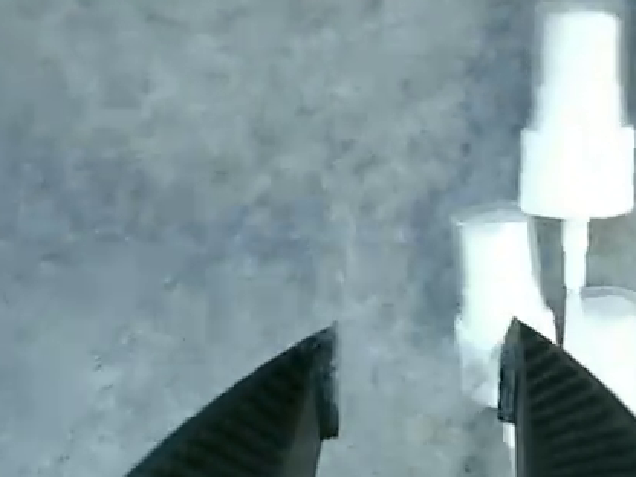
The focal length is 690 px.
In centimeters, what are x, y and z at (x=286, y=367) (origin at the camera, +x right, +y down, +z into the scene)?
(-0.5, 2.2, 12.1)

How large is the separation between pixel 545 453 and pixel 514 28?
0.085 m

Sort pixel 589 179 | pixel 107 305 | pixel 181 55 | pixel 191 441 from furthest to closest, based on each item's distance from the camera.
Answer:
pixel 107 305 → pixel 181 55 → pixel 589 179 → pixel 191 441

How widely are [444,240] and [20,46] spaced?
0.100 m

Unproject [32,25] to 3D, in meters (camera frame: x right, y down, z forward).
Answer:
(-0.059, -0.045, 0.151)

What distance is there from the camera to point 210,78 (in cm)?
14.9

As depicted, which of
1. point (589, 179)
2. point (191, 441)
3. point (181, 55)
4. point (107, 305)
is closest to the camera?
point (191, 441)

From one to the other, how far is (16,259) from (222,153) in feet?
0.192

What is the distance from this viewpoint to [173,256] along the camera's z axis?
16.6 cm

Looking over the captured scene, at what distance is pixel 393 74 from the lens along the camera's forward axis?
0.143 m

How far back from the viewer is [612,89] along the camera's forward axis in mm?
124

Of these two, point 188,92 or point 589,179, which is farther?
point 188,92

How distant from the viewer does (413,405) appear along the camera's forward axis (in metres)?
0.171

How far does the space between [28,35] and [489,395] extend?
0.428 feet

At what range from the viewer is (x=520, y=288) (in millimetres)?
149

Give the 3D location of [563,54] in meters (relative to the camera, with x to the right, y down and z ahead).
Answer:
(0.045, -0.034, 0.124)

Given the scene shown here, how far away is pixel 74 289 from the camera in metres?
0.173

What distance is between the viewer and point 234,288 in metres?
0.166

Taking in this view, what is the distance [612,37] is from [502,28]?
0.075ft

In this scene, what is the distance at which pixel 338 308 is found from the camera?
164mm

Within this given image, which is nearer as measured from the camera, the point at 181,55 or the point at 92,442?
the point at 181,55

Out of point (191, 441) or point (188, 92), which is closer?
point (191, 441)

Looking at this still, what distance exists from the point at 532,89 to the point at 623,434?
0.243 feet
